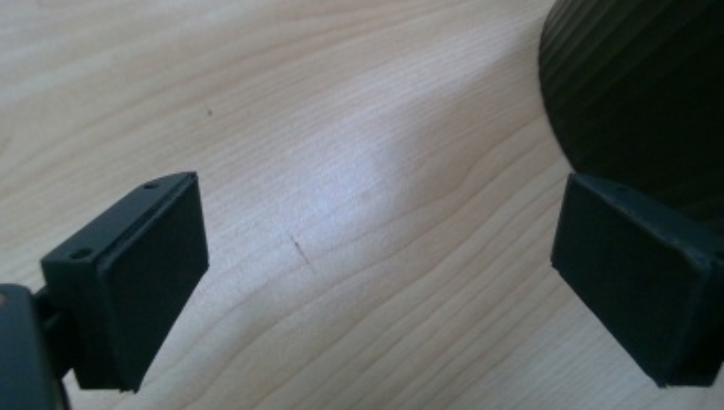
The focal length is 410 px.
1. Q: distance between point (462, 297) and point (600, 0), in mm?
approximately 137 mm
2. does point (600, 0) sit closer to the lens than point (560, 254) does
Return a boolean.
false
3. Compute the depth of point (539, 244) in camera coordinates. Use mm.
approximately 181 mm
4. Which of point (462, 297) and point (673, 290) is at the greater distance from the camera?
point (462, 297)
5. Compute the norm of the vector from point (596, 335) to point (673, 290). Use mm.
approximately 120 mm
